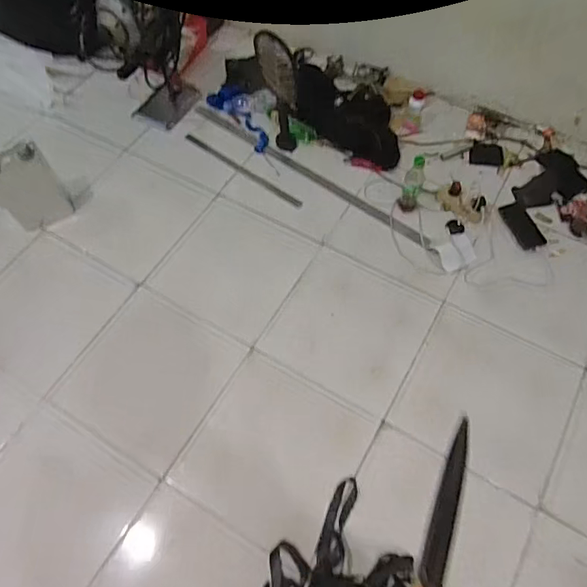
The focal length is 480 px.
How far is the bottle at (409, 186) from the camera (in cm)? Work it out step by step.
Edge pixels: (422, 155), (404, 212)
Real size ≈ 17.9 cm
Size in pixels = √((422 - 404)² + (212 - 155)²) = 60 px
Distance from the camera = focal length × real size / size in pixels = 480 × 17.9 / 60 = 143.2 cm
